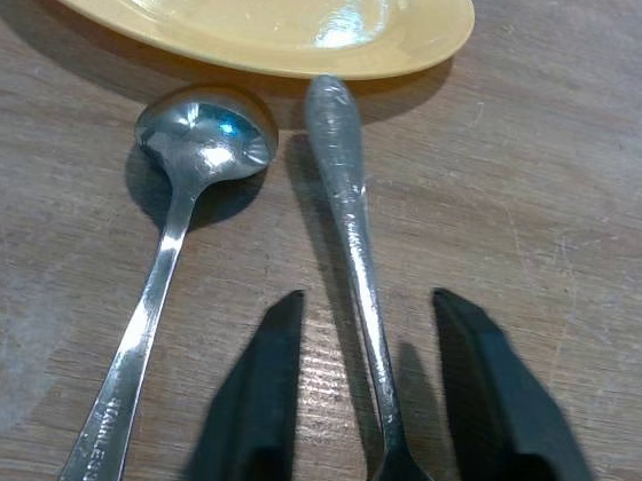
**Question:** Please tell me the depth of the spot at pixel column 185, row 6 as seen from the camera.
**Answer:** 171 mm

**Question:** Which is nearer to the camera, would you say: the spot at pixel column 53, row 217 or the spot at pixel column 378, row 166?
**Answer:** The spot at pixel column 53, row 217

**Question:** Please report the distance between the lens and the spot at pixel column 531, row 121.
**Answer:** 189 mm

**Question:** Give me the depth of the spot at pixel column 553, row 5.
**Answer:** 258 mm

